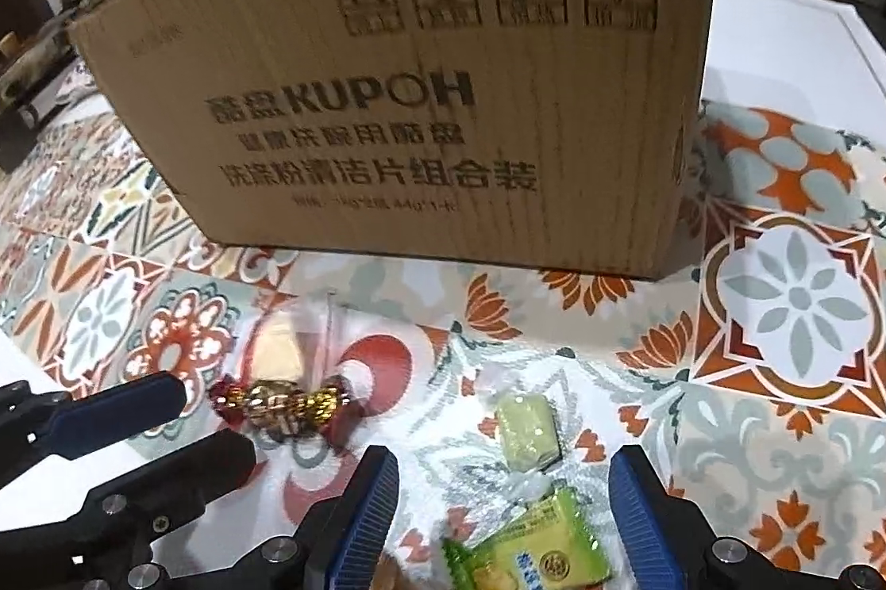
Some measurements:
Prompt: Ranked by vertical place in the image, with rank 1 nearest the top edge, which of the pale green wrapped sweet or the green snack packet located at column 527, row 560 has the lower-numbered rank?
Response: the pale green wrapped sweet

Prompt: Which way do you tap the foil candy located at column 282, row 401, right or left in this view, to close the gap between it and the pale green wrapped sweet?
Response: right

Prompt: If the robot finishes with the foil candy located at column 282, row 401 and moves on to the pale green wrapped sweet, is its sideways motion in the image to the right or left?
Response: right

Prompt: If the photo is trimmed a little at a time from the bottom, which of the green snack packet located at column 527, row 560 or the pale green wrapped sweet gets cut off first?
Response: the green snack packet

